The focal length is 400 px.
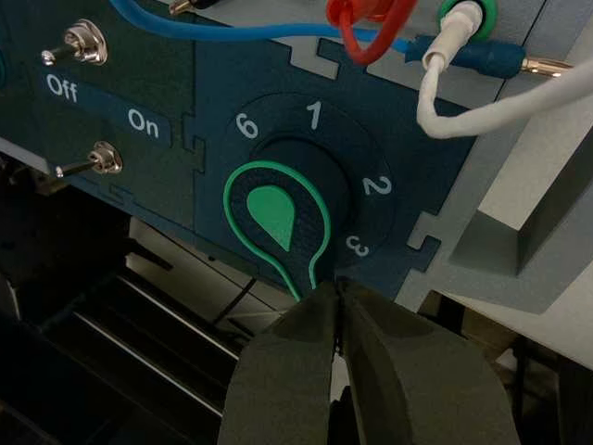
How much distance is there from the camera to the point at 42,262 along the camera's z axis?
318 millimetres

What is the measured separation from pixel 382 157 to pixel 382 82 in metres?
0.024

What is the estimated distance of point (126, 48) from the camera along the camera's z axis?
0.500ft

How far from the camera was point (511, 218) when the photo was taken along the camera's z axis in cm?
20.7

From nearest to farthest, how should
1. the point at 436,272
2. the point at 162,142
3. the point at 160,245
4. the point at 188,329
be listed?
1. the point at 436,272
2. the point at 162,142
3. the point at 188,329
4. the point at 160,245

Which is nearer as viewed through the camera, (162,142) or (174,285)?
(162,142)

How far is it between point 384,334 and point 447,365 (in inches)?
0.70

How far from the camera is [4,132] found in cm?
22.2

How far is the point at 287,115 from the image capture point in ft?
0.446

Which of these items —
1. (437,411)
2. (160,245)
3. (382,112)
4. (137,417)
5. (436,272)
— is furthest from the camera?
(160,245)

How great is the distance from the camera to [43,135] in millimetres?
207

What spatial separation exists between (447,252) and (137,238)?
36.1cm

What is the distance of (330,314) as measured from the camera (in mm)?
104

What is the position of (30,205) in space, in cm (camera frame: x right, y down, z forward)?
(-25.1, -1.6, 38.2)

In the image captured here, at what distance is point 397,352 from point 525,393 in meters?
1.396

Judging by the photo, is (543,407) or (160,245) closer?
(160,245)

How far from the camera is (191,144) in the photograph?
0.164 m

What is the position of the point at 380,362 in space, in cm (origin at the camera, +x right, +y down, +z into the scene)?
(1.9, 3.1, 8.6)

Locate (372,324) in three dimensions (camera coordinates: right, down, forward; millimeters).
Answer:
(19, 25, 96)

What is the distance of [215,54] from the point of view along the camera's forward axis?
0.446 feet

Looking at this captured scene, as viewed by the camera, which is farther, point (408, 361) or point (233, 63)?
point (233, 63)

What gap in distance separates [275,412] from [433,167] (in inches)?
3.41

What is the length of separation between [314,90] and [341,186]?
1.29 inches
